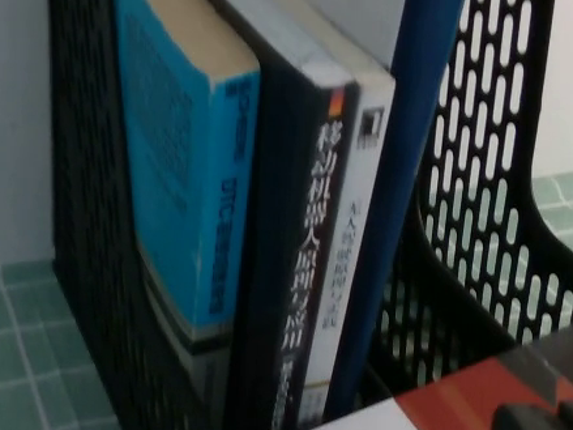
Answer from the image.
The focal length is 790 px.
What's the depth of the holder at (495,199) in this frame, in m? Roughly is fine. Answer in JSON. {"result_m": 0.54}
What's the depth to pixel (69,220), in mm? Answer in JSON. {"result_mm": 501}
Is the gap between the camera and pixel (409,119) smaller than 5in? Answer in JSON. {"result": false}
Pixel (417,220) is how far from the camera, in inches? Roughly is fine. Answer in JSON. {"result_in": 23}
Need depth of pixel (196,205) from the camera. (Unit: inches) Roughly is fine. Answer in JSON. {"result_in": 12}
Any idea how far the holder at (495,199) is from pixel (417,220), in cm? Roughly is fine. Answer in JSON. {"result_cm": 6}
